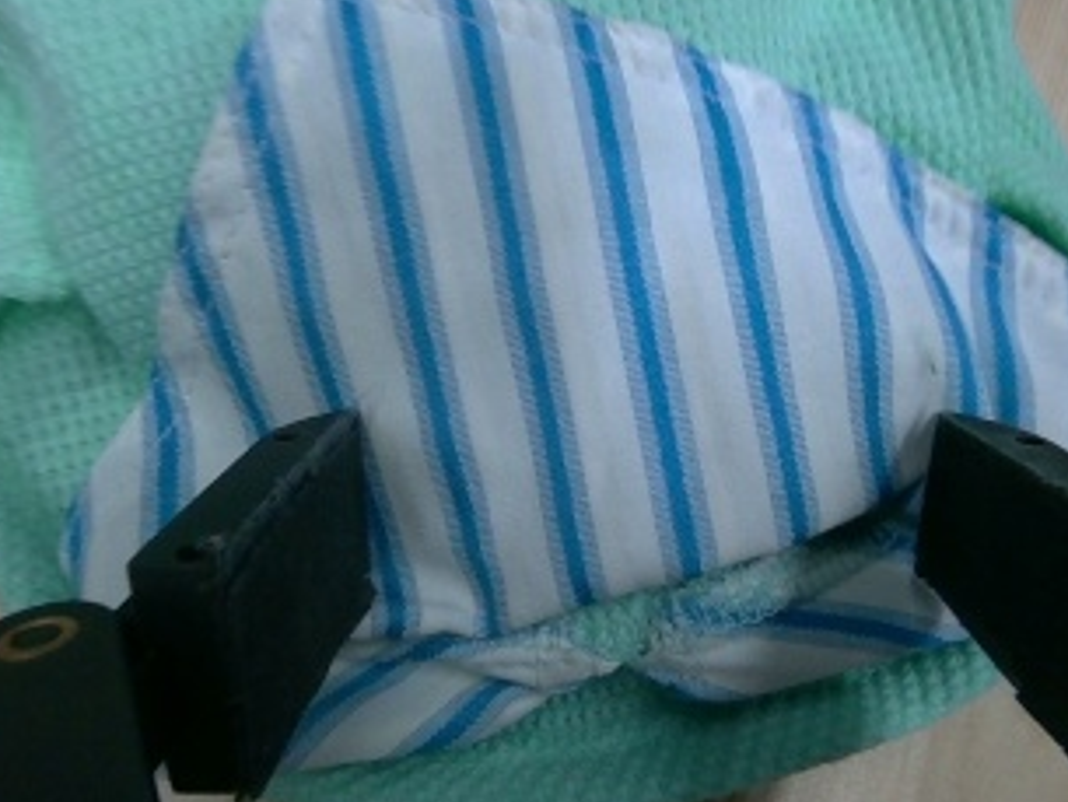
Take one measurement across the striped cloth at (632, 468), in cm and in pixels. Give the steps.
True span ≈ 8.2 cm
Opposite edges: (550, 696), (773, 84)
Span in pixels = √((773 - 550)² + (696 - 84)²) = 651 px
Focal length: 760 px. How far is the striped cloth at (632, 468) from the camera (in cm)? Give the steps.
Distance from the camera = focal length · true span / span in pixels = 760 · 8.2 / 651 = 9.6 cm
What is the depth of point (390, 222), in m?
0.09
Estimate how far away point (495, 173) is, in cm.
9.2
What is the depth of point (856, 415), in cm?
9.4
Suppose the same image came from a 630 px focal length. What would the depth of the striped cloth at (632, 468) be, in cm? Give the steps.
Distance from the camera = focal length · true span / span in pixels = 630 · 8.2 / 651 = 7.9 cm
